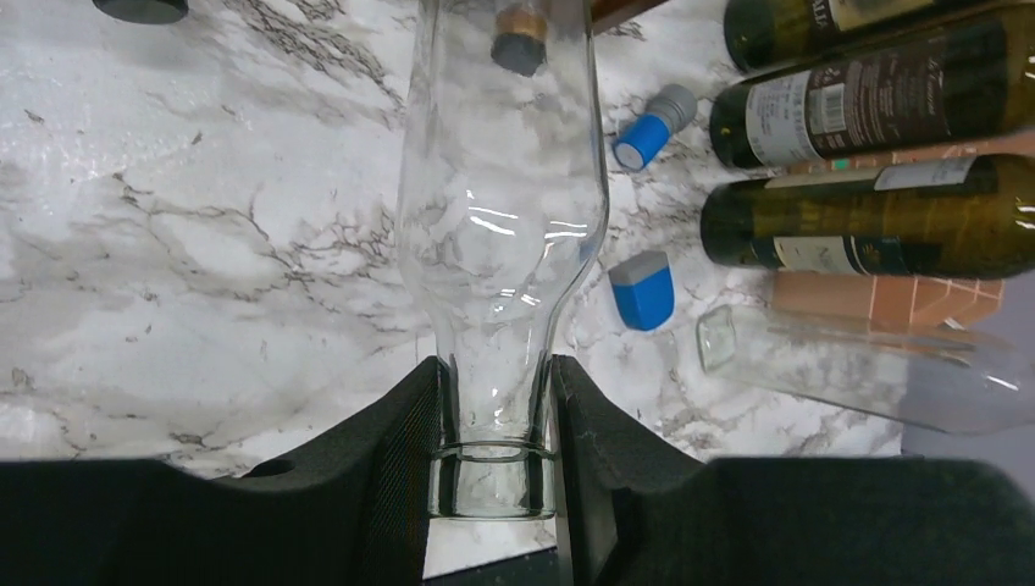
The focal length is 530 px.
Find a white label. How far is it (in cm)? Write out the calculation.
Location: (774, 116)
Opposite edges: (775, 80), (784, 165)
Apparent span = √((784 - 775)² + (165 - 80)²) = 85 px
True span ≈ 6.2 cm
Distance = focal length × true span / apparent span = 530 × 6.2 / 85 = 38.7 cm
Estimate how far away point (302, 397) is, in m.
0.28
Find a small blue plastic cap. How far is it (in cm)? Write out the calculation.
Location: (641, 141)
Opposite edges: (620, 163), (662, 121)
Apparent span = √((662 - 620)² + (163 - 121)²) = 59 px
True span ≈ 4.0 cm
Distance = focal length × true span / apparent span = 530 × 4.0 / 59 = 35.9 cm
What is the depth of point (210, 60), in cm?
24.0
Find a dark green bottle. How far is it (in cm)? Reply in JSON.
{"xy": [933, 219], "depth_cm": 30.4}
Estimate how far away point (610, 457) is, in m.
0.08
